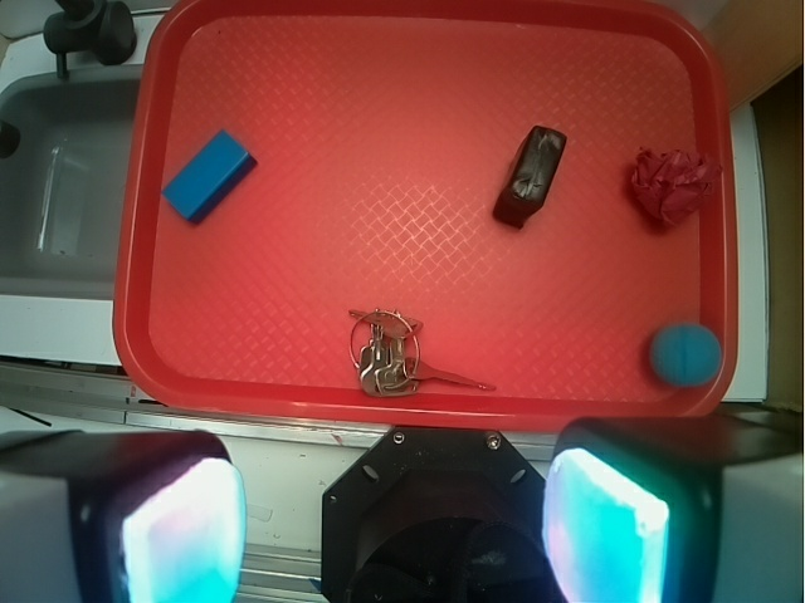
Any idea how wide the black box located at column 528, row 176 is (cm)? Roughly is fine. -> around 2 cm
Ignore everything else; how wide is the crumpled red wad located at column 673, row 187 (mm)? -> around 48 mm
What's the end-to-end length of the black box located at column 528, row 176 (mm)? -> around 62 mm
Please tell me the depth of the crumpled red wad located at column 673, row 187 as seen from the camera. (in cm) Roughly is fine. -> around 24 cm
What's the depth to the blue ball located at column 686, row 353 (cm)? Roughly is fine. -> around 25 cm
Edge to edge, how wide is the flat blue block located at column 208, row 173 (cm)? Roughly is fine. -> around 3 cm
